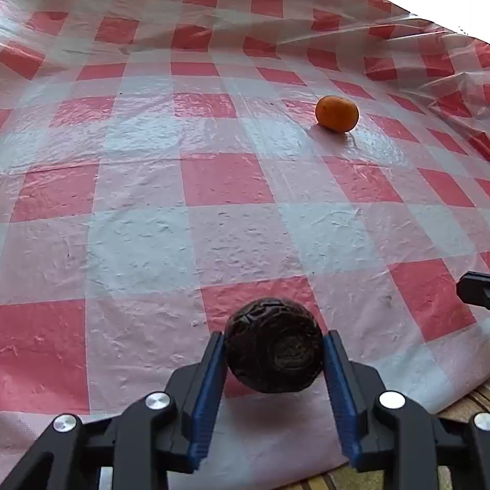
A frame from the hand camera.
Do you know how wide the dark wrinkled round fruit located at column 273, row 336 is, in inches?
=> 1.4 in
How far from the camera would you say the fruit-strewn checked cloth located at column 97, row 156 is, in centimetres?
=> 19.1 cm
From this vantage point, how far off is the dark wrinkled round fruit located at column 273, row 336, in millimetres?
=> 110 mm
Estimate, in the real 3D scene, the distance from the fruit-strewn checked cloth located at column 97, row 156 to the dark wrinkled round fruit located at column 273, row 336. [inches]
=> 7.1 in
